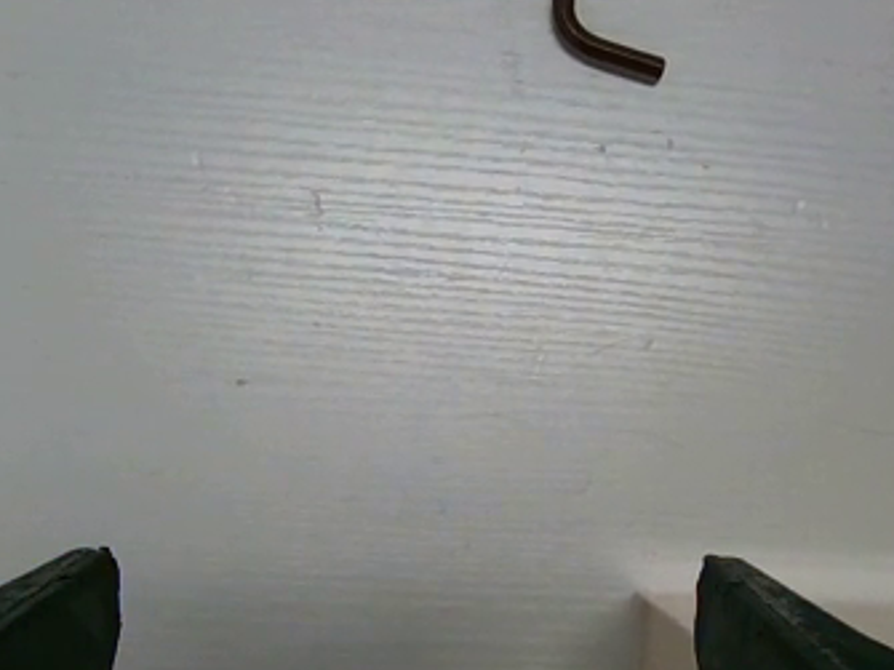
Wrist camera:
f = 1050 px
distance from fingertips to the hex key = 19.0 cm
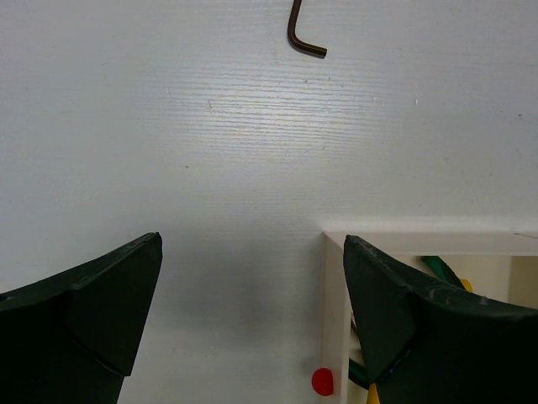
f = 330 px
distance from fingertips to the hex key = 18.2 cm
